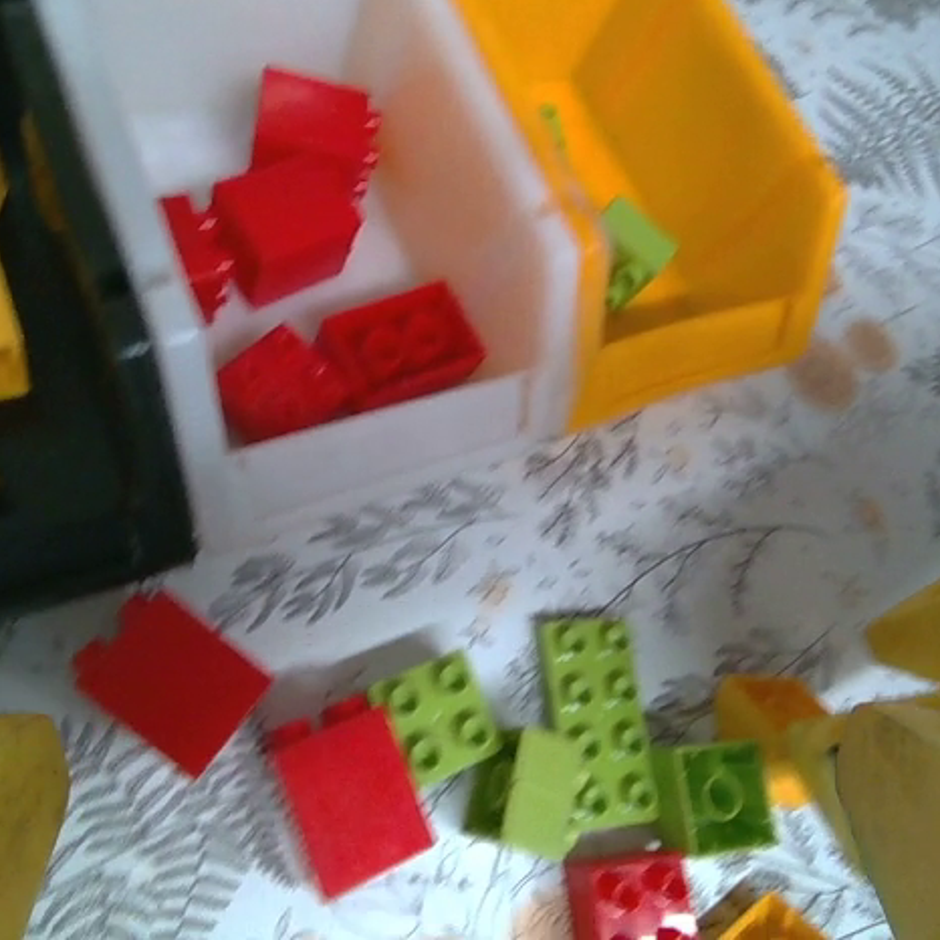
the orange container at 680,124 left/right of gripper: right
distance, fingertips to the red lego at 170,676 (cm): 12.6
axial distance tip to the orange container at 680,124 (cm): 27.9
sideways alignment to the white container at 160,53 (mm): 95 left
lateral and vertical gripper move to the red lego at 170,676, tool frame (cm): 7.0 left, then 6.4 down
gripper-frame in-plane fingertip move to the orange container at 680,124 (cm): 9.6 right, then 5.5 up
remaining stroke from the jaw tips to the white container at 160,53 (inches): 8.7
